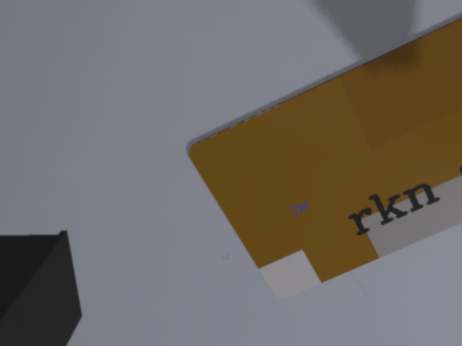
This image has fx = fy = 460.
Shift the hand to face the card near [382, 154]: how much over and up or down?
right by 1.7 cm, up by 0.8 cm
Pixel [100, 201] is how far from the camera?
12.1 cm
Pixel [100, 201] is on the left or the right of the end effector?
left
In gripper-forward terms, how far away is the card near [382, 154] from the tips?
3.6 cm
